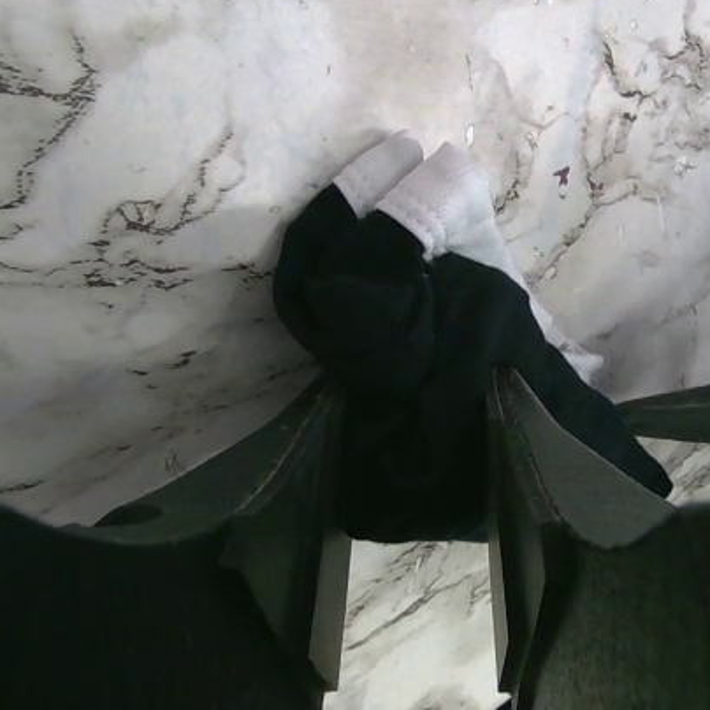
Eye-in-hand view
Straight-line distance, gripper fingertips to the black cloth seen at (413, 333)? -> It measures 0.024 m.
